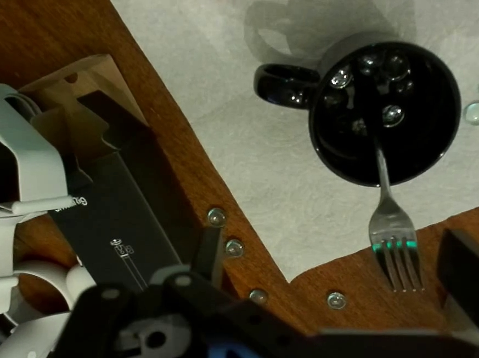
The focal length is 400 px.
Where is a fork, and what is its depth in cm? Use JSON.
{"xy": [390, 222], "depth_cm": 22.0}
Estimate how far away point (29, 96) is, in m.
0.341
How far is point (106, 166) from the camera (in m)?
0.291
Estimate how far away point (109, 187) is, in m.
0.299
